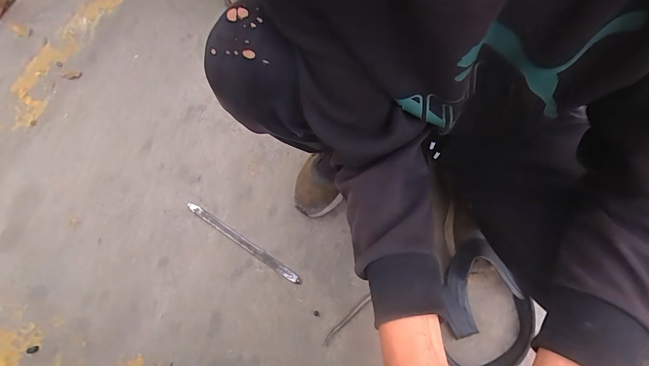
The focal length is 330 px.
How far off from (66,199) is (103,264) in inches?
6.96

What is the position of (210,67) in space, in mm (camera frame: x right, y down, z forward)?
(-116, -117, 338)

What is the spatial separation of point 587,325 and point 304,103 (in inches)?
12.32

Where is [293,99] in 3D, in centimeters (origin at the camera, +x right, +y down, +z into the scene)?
(-3.1, -8.5, 33.5)

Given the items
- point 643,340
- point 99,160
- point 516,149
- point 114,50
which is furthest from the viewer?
point 114,50

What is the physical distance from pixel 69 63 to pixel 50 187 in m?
0.32

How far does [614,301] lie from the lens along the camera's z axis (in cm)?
27.2

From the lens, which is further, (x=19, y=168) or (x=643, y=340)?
(x=19, y=168)

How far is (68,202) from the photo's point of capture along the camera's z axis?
72.4 cm

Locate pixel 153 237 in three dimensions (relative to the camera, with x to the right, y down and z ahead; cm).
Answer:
(-36.2, 11.5, 70.1)

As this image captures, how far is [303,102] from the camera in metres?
0.33

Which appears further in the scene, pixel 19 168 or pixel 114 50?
pixel 114 50

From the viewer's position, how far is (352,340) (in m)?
0.65

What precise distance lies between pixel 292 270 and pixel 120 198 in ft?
1.36

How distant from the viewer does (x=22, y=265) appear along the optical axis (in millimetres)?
670

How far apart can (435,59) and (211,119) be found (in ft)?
2.08

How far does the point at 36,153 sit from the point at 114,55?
29.8cm

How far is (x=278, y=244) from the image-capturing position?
0.71m

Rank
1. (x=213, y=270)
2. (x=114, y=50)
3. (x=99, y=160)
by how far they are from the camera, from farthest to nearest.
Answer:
(x=114, y=50) > (x=99, y=160) > (x=213, y=270)

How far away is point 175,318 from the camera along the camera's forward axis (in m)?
0.65

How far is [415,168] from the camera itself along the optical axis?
0.36 m

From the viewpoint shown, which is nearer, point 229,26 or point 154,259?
point 229,26

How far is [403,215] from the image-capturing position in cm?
33.7
